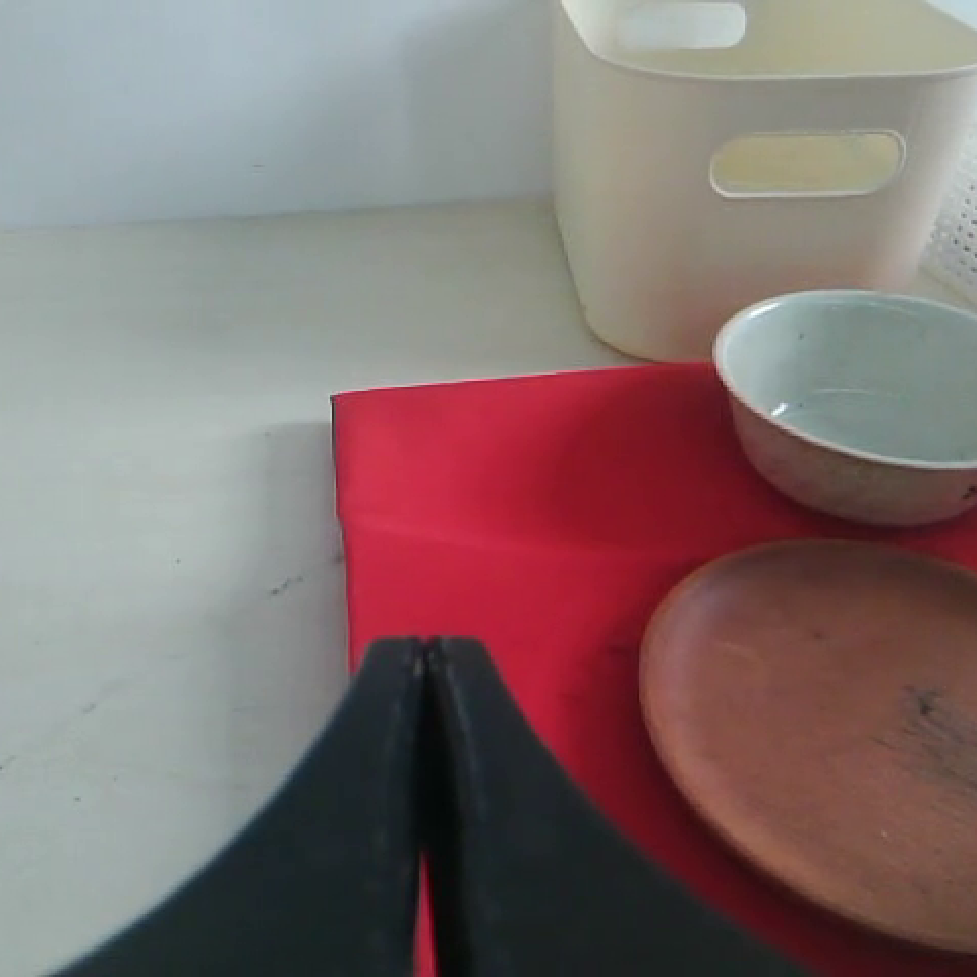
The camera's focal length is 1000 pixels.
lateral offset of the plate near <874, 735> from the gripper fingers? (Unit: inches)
5.2 in to the right, more or less.

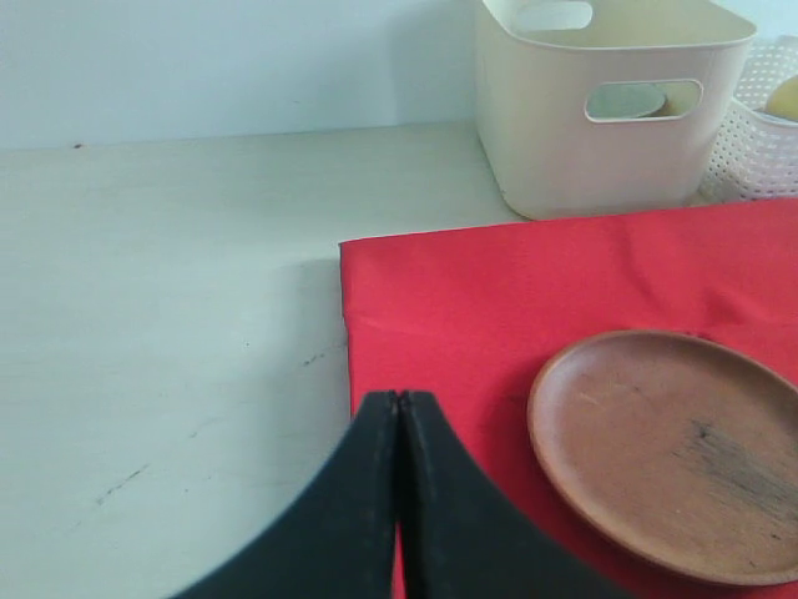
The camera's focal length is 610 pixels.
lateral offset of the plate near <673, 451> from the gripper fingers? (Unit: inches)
5.1 in to the right, more or less.

